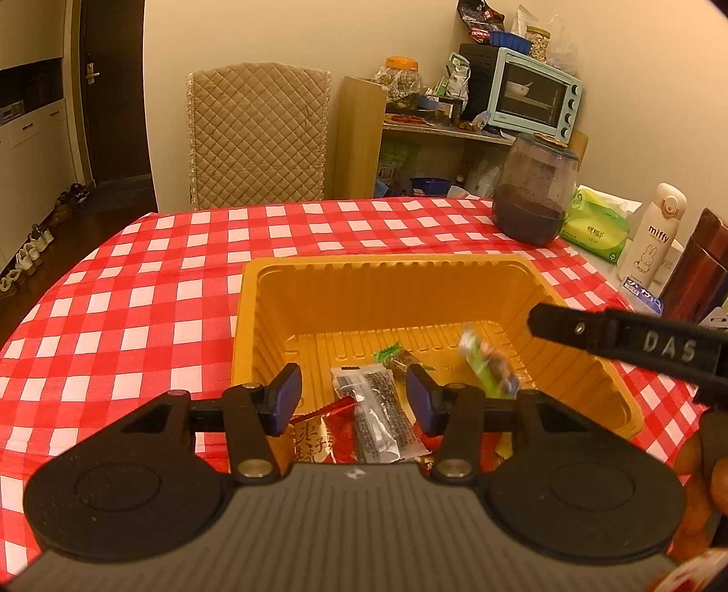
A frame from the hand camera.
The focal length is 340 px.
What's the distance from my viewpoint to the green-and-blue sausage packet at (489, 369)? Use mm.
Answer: 239
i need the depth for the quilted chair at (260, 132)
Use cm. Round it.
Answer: 91
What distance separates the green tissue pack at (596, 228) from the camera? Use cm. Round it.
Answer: 49
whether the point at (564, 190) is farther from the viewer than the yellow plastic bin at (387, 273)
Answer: Yes.
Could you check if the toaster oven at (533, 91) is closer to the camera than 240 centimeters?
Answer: Yes.
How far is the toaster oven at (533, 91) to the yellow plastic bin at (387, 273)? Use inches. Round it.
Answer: 46
